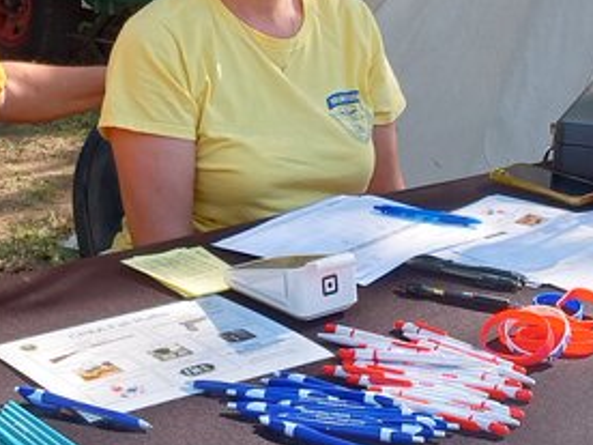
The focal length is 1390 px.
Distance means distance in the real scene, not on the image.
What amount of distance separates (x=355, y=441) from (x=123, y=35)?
125 centimetres

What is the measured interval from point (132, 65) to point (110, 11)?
511 centimetres

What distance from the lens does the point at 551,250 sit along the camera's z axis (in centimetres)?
216

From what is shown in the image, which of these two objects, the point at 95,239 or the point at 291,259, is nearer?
the point at 291,259

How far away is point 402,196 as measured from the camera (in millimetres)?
2487

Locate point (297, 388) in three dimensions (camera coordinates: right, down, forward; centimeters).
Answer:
(0, 19, 162)

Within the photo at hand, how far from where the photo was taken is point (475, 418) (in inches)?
61.5

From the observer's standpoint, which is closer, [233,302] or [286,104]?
[233,302]

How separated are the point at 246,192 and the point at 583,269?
0.73m

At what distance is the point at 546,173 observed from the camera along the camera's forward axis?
2581mm

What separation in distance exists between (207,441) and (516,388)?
0.39m

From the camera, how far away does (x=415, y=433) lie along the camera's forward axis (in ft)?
4.99

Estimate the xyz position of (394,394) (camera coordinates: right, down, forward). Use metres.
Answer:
(0.11, 0.20, 1.62)

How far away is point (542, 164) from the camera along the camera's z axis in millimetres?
2647

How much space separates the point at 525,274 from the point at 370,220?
13.0 inches

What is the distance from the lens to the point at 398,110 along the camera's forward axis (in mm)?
2899

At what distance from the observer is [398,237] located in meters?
2.20

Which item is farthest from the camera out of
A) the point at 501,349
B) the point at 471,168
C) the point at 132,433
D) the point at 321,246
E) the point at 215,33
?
the point at 471,168

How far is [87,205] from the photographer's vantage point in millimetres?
2777

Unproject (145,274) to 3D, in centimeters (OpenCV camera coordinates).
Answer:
(-22, 7, 201)

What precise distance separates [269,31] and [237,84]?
16 centimetres

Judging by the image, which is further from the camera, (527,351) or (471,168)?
(471,168)

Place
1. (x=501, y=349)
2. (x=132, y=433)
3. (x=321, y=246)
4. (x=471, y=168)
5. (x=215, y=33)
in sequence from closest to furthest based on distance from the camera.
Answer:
(x=132, y=433) < (x=501, y=349) < (x=321, y=246) < (x=215, y=33) < (x=471, y=168)
